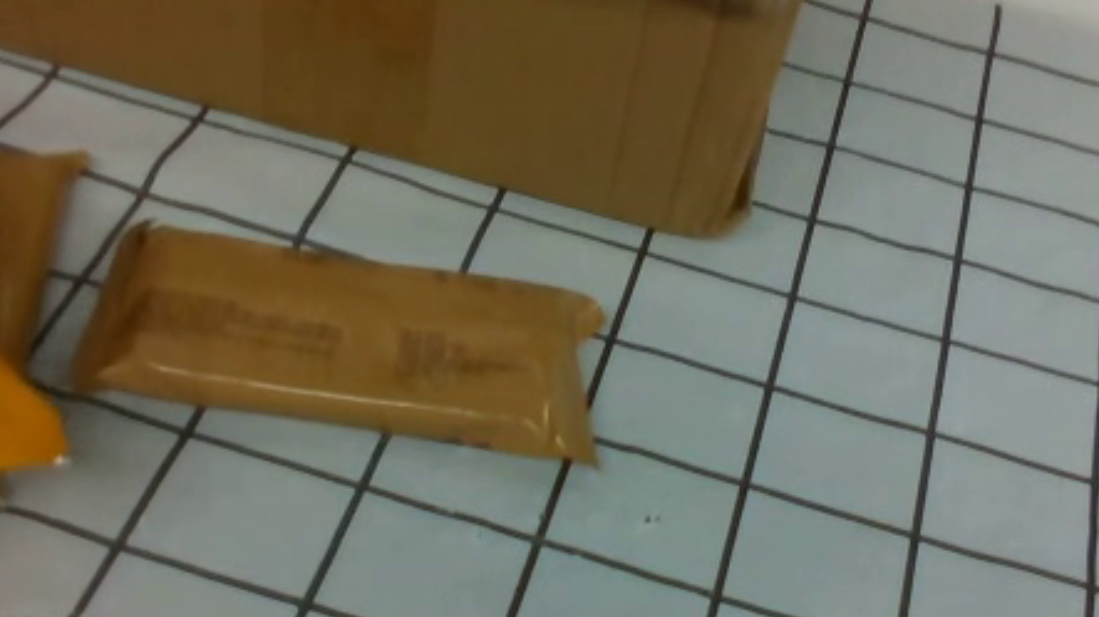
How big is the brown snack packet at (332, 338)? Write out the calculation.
Real size ≈ 12.7 cm
Opposite edges: (101, 305), (580, 375)
Size in pixels = √((580 - 101)² + (375 - 305)²) = 484 px
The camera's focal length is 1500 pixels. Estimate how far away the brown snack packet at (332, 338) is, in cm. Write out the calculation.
Depth = focal length · real size / size in pixels = 1500 · 12.7 / 484 = 39.4 cm
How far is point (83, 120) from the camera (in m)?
0.460
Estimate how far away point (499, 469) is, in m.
0.401
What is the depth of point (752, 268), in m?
0.464
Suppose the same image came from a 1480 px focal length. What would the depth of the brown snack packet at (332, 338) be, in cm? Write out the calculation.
Depth = focal length · real size / size in pixels = 1480 · 12.7 / 484 = 38.8 cm
